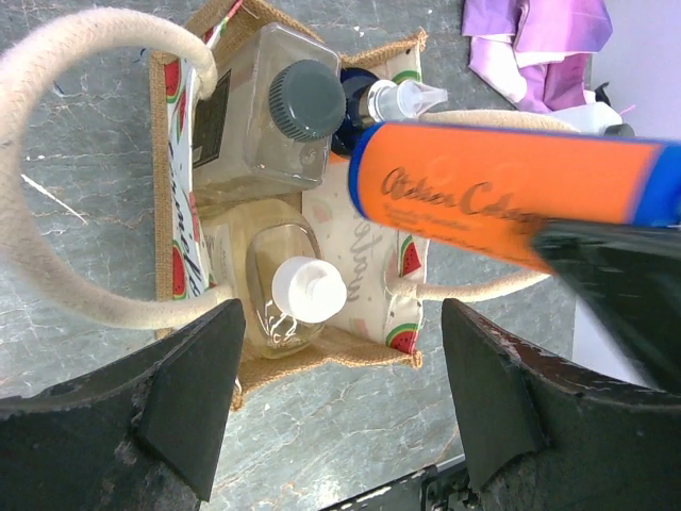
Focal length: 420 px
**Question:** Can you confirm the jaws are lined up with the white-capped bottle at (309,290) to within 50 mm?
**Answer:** Yes.

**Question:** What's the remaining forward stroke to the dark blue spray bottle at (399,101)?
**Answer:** 123 mm ahead.

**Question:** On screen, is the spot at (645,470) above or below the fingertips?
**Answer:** In the picture, the spot at (645,470) is below the fingertips.

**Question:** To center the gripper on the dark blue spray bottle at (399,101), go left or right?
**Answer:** Right, no doubt.

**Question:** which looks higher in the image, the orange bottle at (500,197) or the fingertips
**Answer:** The orange bottle at (500,197) is higher in the image.

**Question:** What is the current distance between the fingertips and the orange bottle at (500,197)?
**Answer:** approx 74 mm

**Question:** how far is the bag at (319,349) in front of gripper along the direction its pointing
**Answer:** Around 34 mm forward.

